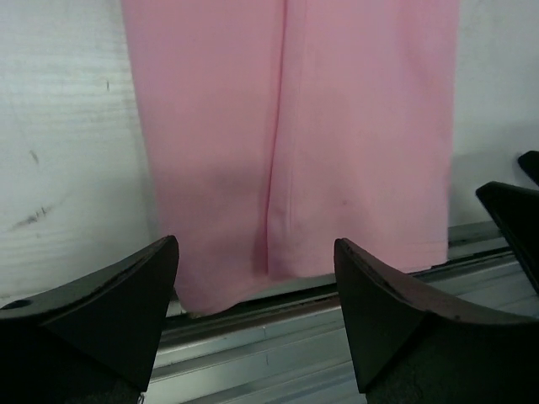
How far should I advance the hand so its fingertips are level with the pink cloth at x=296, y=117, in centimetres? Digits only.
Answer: 8.1
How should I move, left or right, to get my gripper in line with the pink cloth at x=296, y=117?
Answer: right
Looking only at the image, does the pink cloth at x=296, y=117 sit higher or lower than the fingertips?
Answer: higher
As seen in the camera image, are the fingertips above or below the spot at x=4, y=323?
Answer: above
